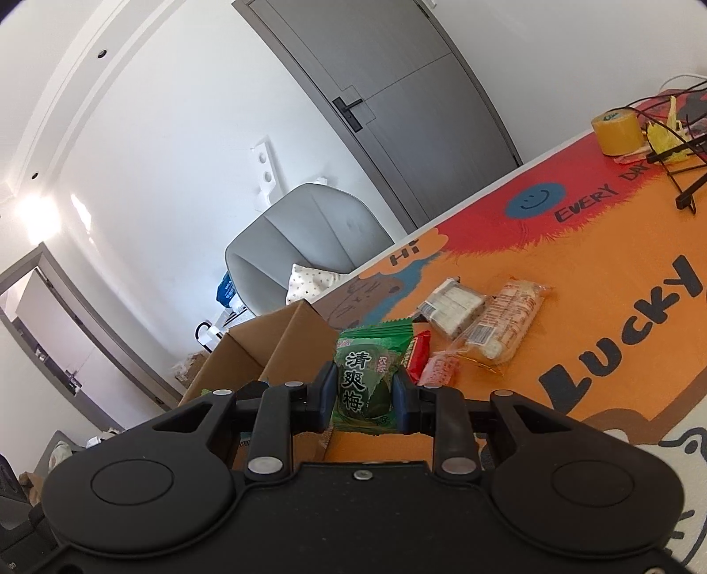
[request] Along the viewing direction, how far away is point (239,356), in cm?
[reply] 41
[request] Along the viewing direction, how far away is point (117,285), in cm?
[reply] 218
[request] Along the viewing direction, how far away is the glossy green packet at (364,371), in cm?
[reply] 12
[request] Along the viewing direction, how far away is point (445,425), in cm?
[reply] 7
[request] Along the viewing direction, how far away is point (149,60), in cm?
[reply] 137
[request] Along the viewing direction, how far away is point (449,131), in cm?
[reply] 170
